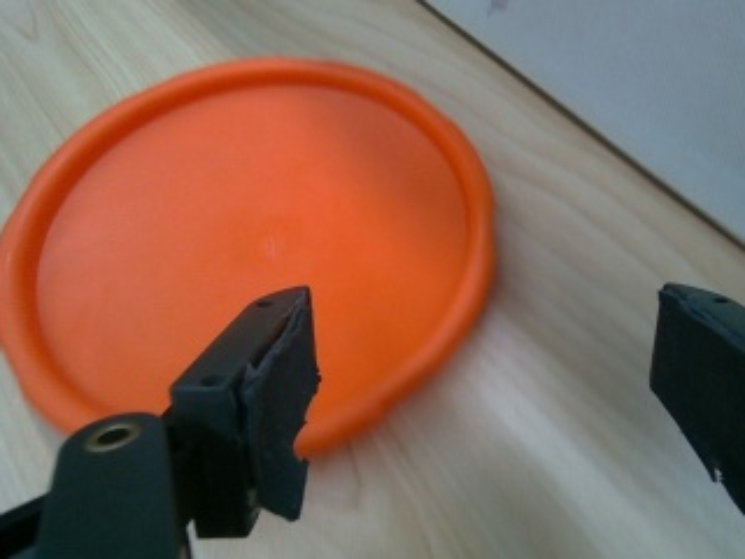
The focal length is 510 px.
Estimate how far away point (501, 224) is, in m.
0.18
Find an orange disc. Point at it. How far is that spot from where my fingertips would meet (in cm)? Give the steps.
Where the fingertips would meet: pixel (481, 308), depth: about 11.2 cm
Orange disc: pixel (275, 175), depth: about 18.5 cm
Ahead = object depth - fingertip depth = 18.5 - 11.2 = 7.3 cm
Right of the fingertips: about -7.0 cm
Down from the fingertips: about -4.4 cm
Total distance = sqrt(ahead^2 + right^2 + down^2) = sqrt(7.3^2 + (-7.0)^2 + (-4.4)^2) = 11.0 cm
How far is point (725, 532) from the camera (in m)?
0.13
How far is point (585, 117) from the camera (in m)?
0.18
